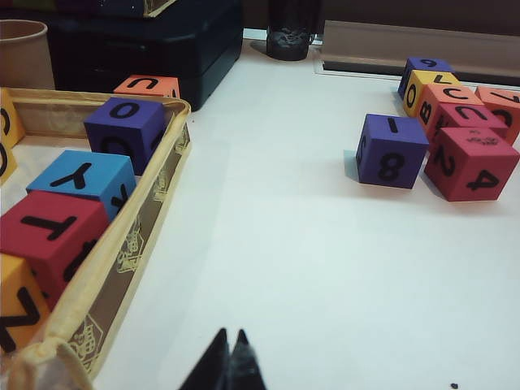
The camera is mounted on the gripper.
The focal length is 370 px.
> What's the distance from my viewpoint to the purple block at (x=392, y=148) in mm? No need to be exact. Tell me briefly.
Roughly 331 millimeters.
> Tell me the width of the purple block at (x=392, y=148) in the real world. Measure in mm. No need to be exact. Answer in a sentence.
It measures about 60 millimeters.
